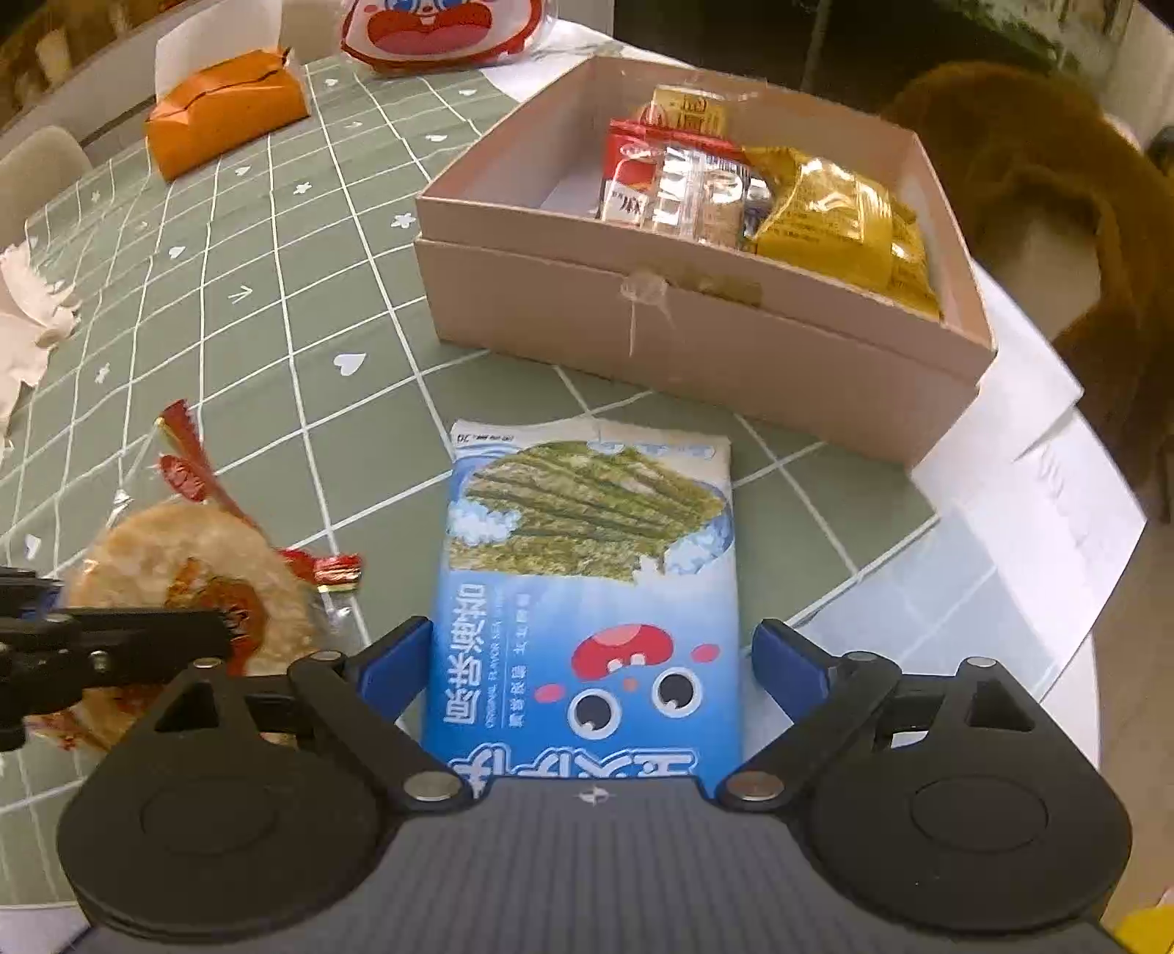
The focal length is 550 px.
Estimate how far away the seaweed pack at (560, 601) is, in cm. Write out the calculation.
True size ≈ 7.8 cm
Opposite edges: (436, 597), (738, 608)
Apparent size = sqrt((738 - 436)^2 + (608 - 597)^2) = 302 px
Distance from the camera = focal length * true size / apparent size = 550 * 7.8 / 302 = 14.2 cm
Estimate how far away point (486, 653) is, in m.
0.129
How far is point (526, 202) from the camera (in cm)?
24.3
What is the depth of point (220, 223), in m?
0.280
